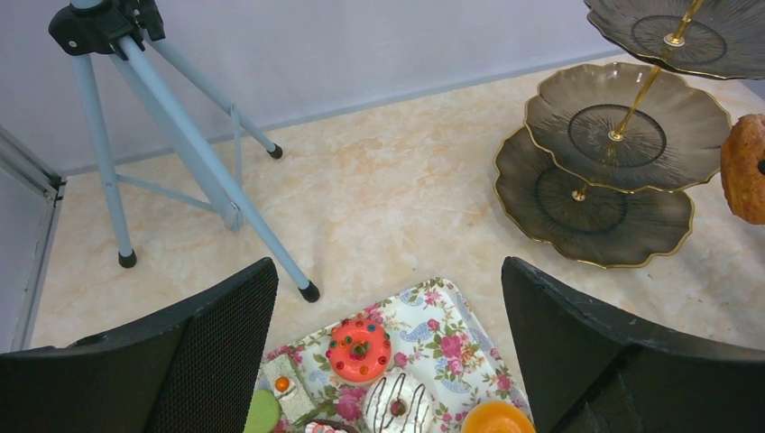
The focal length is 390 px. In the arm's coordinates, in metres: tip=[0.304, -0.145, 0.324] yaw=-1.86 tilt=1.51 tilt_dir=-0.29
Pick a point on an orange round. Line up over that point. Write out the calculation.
Orange round: pixel (282, 382)
Where the gripper would land: (397, 409)
Offset right in the picture ≈ -0.109 m
Offset up in the picture ≈ 0.021 m
Picture right, in the arm's axes = (cos(yaw), sin(yaw)) = (cos(-1.86), sin(-1.86)) = (-0.285, -0.958)
Picture up, in the arm's axes = (-sin(yaw), cos(yaw)) = (0.958, -0.285)
Move = offset right * picture right + offset up * picture up = -0.109 * (-0.285, -0.958) + 0.021 * (0.958, -0.285) = (0.051, 0.098) m
Goal = tip + move = (0.304, -0.145) + (0.051, 0.098) = (0.355, -0.047) m
Length of the move = sqrt(0.051^2 + 0.098^2) = 0.110 m
Lined up to begin with (within 0.02 m)? 0.110 >= 0.02, so no
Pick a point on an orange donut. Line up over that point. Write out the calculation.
Orange donut: pixel (359, 349)
Where the gripper would land: (397, 409)
Offset right in the picture ≈ -0.039 m
Offset up in the picture ≈ 0.057 m
Picture right, in the arm's axes = (cos(yaw), sin(yaw)) = (cos(-1.86), sin(-1.86)) = (-0.285, -0.958)
Picture up, in the arm's axes = (-sin(yaw), cos(yaw)) = (0.958, -0.285)
Move = offset right * picture right + offset up * picture up = -0.039 * (-0.285, -0.958) + 0.057 * (0.958, -0.285) = (0.066, 0.021) m
Goal = tip + move = (0.304, -0.145) + (0.066, 0.021) = (0.370, -0.124) m
Length of the move = sqrt(0.066^2 + 0.021^2) = 0.069 m
Lined up to begin with (within 0.02 m)? 0.069 >= 0.02, so no
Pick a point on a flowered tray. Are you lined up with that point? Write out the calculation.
Flowered tray: pixel (445, 349)
Where the gripper would land: (397, 409)
Offset right in the picture ≈ 0.052 m
Offset up in the picture ≈ 0.066 m
Picture right, in the arm's axes = (cos(yaw), sin(yaw)) = (cos(-1.86), sin(-1.86)) = (-0.285, -0.958)
Picture up, in the arm's axes = (-sin(yaw), cos(yaw)) = (0.958, -0.285)
Move = offset right * picture right + offset up * picture up = 0.052 * (-0.285, -0.958) + 0.066 * (0.958, -0.285) = (0.048, -0.069) m
Goal = tip + move = (0.304, -0.145) + (0.048, -0.069) = (0.352, -0.214) m
Length of the move = sqrt(0.048^2 + (-0.069)^2) = 0.084 m
Lined up (within 0.02 m)? 0.084 >= 0.02, so no
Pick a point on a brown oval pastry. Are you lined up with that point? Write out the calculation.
Brown oval pastry: pixel (741, 158)
Where the gripper would land: (397, 409)
Offset right in the picture ≈ 0.303 m
Offset up in the picture ≈ 0.168 m
Picture right, in the arm's axes = (cos(yaw), sin(yaw)) = (cos(-1.86), sin(-1.86)) = (-0.285, -0.958)
Picture up, in the arm's axes = (-sin(yaw), cos(yaw)) = (0.958, -0.285)
Move = offset right * picture right + offset up * picture up = 0.303 * (-0.285, -0.958) + 0.168 * (0.958, -0.285) = (0.075, -0.338) m
Goal = tip + move = (0.304, -0.145) + (0.075, -0.338) = (0.379, -0.483) m
Length of the move = sqrt(0.075^2 + (-0.338)^2) = 0.346 m
Lined up (within 0.02 m)? 0.346 >= 0.02, so no
